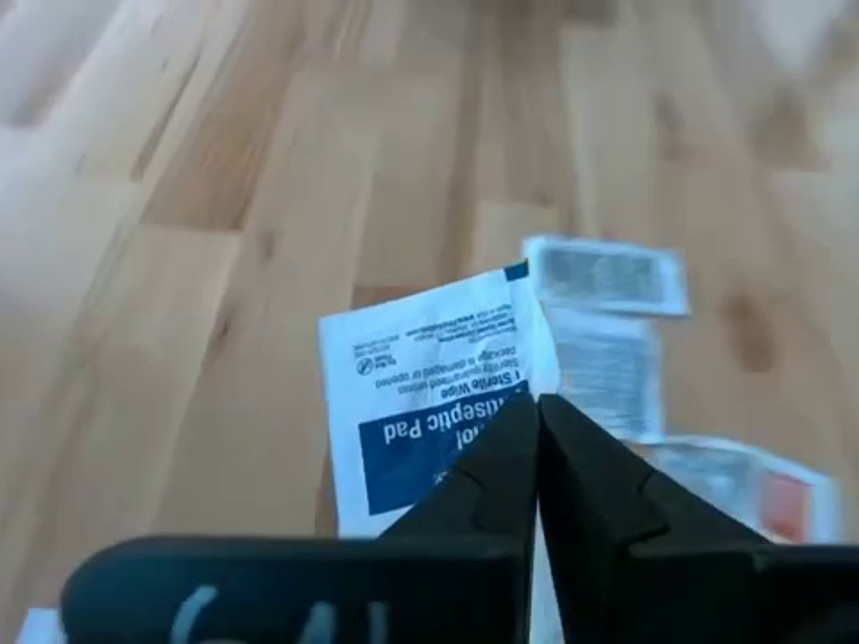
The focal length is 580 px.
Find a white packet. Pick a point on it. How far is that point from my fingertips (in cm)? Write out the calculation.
Where the fingertips would meet: at (545, 428), depth ≈ 11.0 cm
White packet: at (763, 489), depth ≈ 18.9 cm
Ahead = object depth - fingertip depth = 18.9 - 11.0 = 7.9 cm
Right of the fingertips ≈ 7.9 cm
Down from the fingertips ≈ 3.4 cm
Straight-line distance = √(ahead² + right² + down²) = √(7.9² + 7.9² + 3.4²) = 11.7 cm
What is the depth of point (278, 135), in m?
0.25
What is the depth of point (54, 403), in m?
0.17
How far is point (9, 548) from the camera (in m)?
0.15
